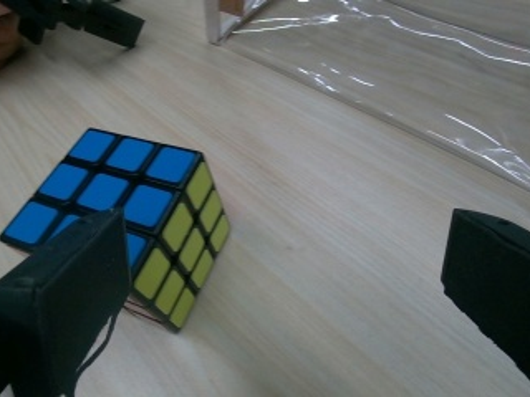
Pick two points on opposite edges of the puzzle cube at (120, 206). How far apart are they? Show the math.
Real size ≈ 7.4 cm
Edge pixels: (54, 170), (213, 258)
Apparent size = √((213 - 54)² + (258 - 170)²) = 182 px
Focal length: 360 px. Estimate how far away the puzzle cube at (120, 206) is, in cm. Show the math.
Depth = focal length · real size / apparent size = 360 · 7.4 / 182 = 14.6 cm
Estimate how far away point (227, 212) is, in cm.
18.6
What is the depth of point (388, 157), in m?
0.193
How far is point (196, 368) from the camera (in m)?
0.146
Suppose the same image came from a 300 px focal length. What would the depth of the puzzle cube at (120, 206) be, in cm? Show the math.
Depth = focal length · real size / apparent size = 300 · 7.4 / 182 = 12.2 cm
